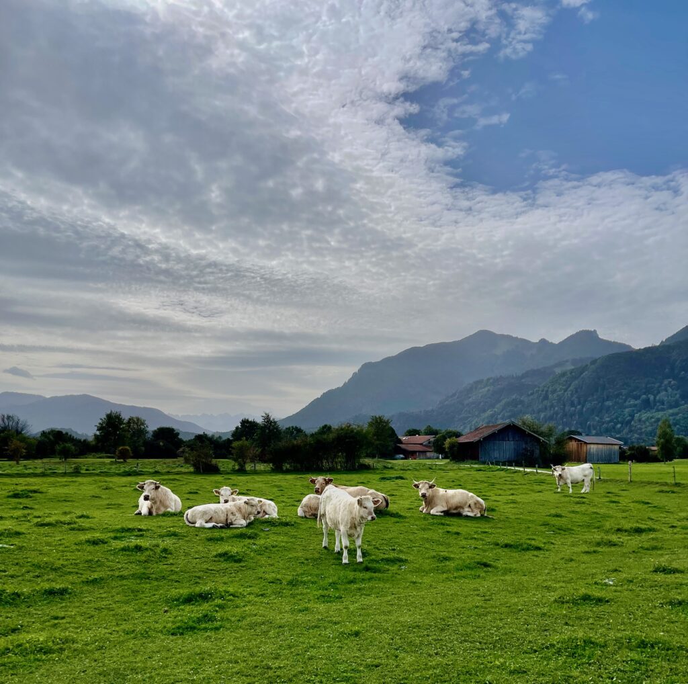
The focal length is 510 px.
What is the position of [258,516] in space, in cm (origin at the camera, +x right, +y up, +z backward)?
(-324, -659, -1931)

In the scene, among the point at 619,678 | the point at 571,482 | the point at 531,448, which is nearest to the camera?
the point at 619,678

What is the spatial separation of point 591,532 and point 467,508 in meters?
4.76

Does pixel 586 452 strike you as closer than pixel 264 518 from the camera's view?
No

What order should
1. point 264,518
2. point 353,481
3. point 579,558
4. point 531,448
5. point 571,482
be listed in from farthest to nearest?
point 531,448 > point 353,481 > point 571,482 > point 264,518 > point 579,558

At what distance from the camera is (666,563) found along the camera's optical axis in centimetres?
1357

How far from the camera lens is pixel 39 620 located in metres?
9.58

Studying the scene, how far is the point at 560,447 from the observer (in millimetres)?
70562

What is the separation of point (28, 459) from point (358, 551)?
2986 inches

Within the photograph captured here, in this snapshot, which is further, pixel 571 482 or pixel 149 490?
pixel 571 482

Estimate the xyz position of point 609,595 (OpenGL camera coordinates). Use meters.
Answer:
(5.72, -5.46, -10.98)

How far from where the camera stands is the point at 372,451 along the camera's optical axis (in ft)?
229

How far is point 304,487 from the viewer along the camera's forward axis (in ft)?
110

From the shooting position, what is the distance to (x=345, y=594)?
1123 centimetres

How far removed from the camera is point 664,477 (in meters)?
39.6

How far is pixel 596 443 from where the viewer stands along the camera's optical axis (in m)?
79.0

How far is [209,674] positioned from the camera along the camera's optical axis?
7.61 m

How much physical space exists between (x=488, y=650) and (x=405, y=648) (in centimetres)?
135

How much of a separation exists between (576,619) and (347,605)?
4.39 m

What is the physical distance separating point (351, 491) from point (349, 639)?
11.8m

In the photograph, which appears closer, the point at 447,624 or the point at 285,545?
the point at 447,624

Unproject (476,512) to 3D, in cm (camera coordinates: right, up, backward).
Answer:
(555, -716, -2145)

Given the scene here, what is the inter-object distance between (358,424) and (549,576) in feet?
176
